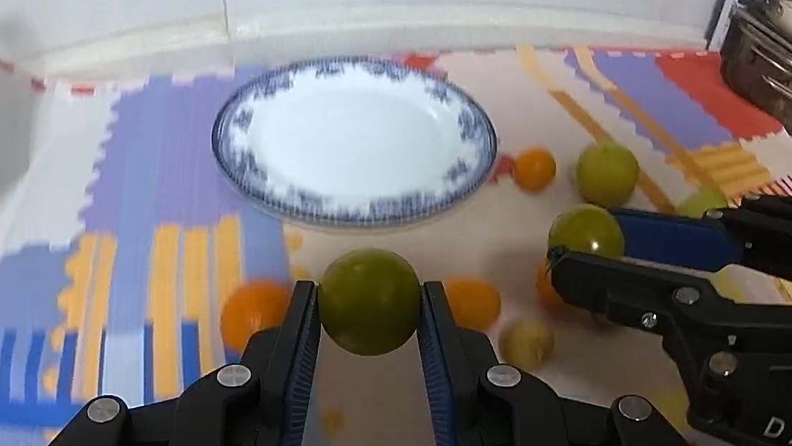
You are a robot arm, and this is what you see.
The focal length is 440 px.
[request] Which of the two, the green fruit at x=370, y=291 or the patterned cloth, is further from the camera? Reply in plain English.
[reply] The patterned cloth lies farther out.
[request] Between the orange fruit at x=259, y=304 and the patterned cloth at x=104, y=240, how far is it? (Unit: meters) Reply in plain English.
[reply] About 0.140 metres.
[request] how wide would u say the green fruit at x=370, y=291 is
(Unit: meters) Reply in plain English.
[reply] Just about 0.026 metres.
